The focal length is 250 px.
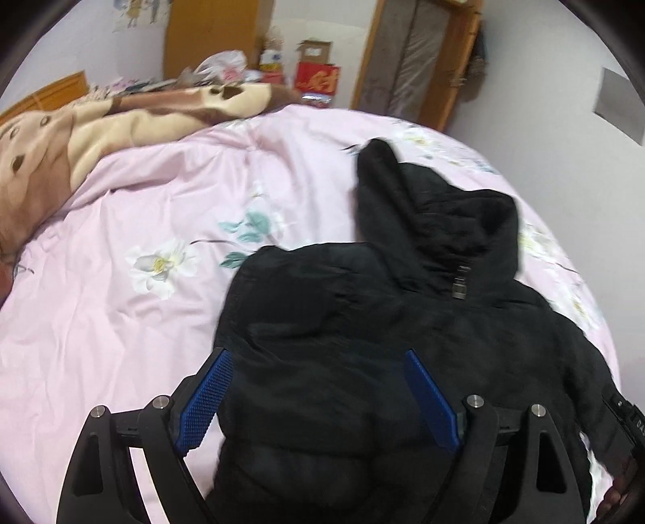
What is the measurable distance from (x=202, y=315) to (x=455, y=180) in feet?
2.076

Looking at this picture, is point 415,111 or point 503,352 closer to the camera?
point 503,352

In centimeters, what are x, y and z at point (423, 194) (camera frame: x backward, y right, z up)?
(-36.3, 16.6, 14.5)

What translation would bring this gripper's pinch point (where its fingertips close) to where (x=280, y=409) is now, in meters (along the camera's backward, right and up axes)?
(-0.032, -0.028, -0.055)

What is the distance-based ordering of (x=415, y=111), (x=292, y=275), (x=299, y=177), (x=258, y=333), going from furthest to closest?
(x=415, y=111) > (x=299, y=177) > (x=292, y=275) > (x=258, y=333)

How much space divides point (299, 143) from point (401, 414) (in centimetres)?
46.9

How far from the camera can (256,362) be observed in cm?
16.8

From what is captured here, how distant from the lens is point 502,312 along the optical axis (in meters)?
0.253

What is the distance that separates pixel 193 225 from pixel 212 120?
17.30 inches

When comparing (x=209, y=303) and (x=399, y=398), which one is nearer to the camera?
(x=399, y=398)

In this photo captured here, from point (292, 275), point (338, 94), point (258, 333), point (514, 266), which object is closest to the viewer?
point (258, 333)

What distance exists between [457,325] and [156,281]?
1.097 ft

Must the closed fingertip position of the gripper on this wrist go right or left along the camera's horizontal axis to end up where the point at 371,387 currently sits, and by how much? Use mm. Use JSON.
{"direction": "right", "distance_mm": 41}

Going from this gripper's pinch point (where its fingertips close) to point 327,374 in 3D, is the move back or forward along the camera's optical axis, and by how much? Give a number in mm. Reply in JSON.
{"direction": "forward", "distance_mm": 53}

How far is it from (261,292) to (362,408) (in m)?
0.121

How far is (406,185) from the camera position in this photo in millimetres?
305

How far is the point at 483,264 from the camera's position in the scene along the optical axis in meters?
0.275

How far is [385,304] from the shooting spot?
220mm

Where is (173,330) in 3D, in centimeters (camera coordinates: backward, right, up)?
(-21.2, -14.4, -4.5)

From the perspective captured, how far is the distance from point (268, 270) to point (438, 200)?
0.303 meters

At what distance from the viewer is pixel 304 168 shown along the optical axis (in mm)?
394

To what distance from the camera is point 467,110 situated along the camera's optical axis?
5.181 ft

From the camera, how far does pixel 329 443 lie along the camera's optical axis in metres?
0.155

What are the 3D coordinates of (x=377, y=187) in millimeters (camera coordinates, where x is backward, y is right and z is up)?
(-300, 74, 125)

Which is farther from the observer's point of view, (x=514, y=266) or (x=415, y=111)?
(x=415, y=111)

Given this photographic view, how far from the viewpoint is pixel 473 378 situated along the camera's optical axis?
0.661ft

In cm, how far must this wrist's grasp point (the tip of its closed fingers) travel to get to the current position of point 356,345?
8.1
